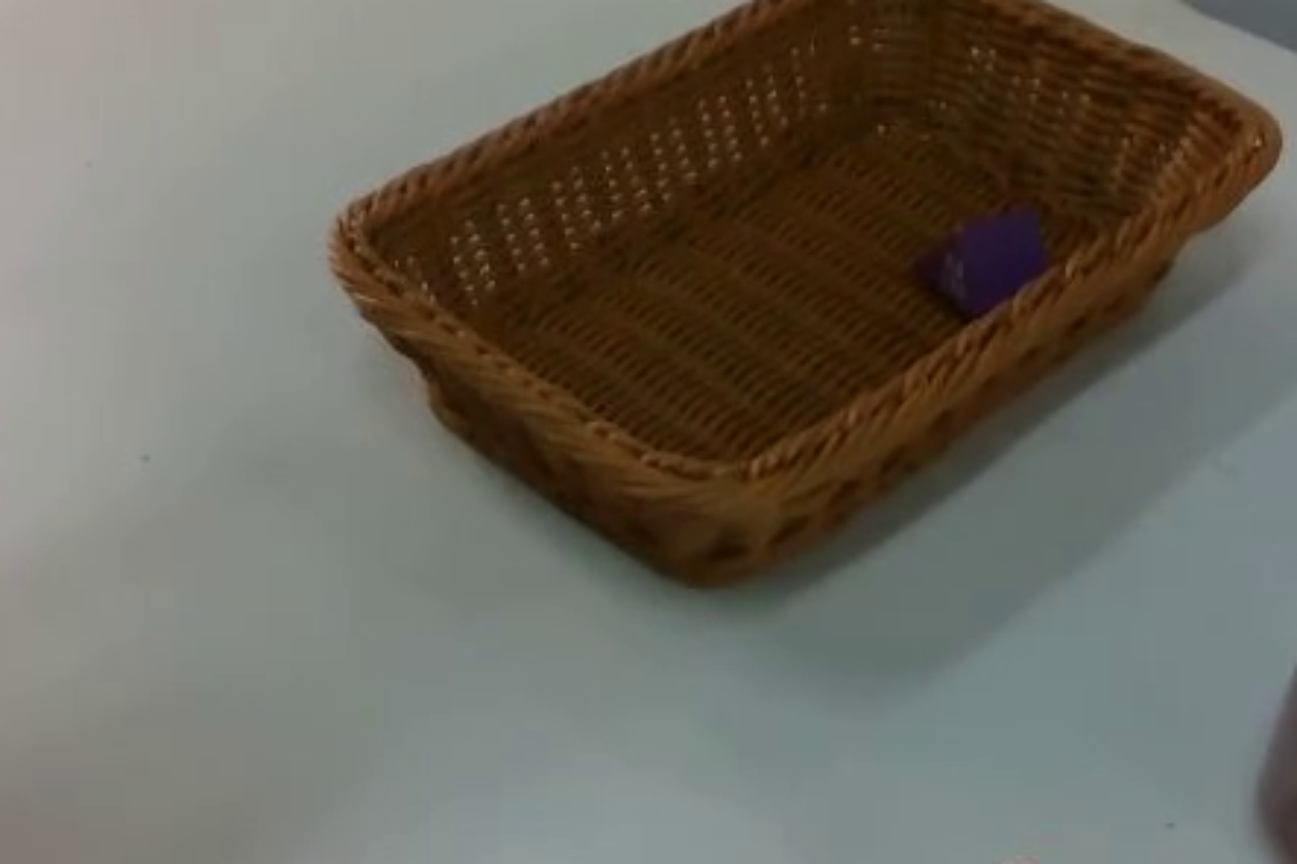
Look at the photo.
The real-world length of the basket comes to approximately 29.1 cm.
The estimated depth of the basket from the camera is 64.4 cm.
